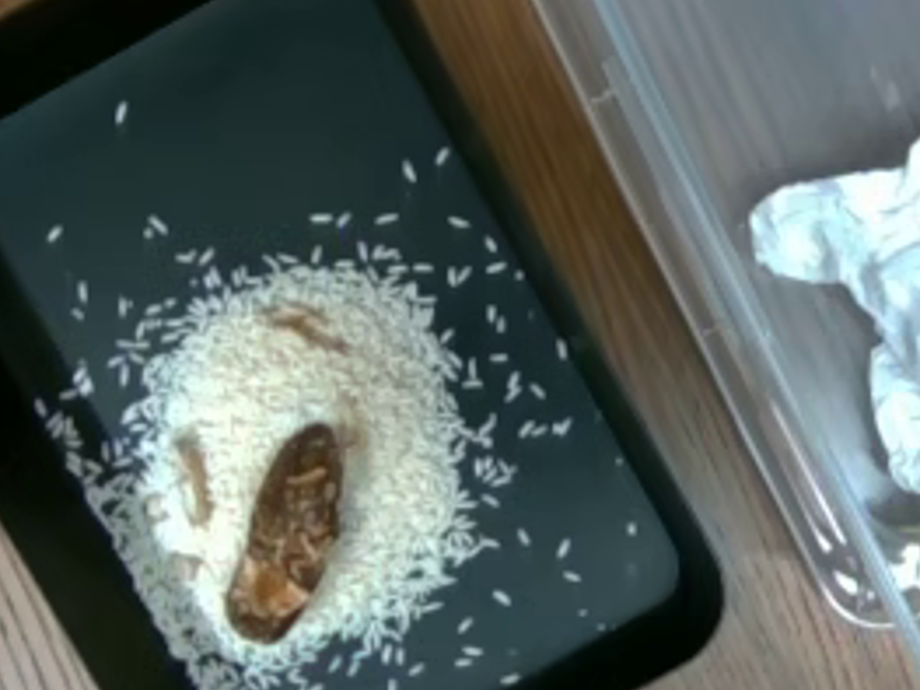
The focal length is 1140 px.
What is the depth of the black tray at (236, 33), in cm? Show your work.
Real size ≈ 19.2 cm
Opposite edges: (5, 527), (528, 236)
Size in pixels = √((528 - 5)² + (527 - 236)²) = 599 px
Depth = focal length · real size / size in pixels = 1140 · 19.2 / 599 = 36.5 cm
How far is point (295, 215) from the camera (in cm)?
37.3
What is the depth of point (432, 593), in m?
0.385
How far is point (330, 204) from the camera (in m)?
0.373
